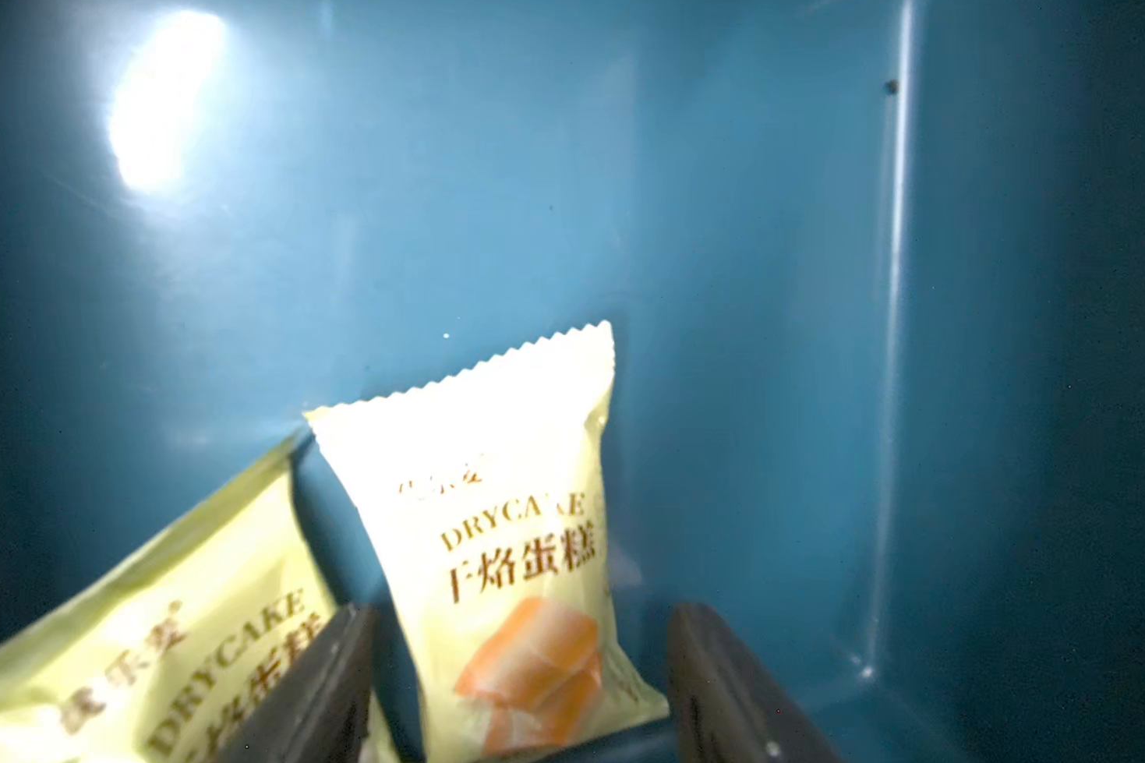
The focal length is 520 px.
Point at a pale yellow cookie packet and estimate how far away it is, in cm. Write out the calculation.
Location: (466, 461)
Edges: (459, 373), (560, 747)
Apparent size = sqrt((560 - 459)^2 + (747 - 373)^2) = 387 px
Actual size: about 7.3 cm
Distance = focal length * actual size / apparent size = 520 * 7.3 / 387 = 9.8 cm
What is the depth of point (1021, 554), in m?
0.108
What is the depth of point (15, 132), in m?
0.084
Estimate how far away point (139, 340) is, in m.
0.092
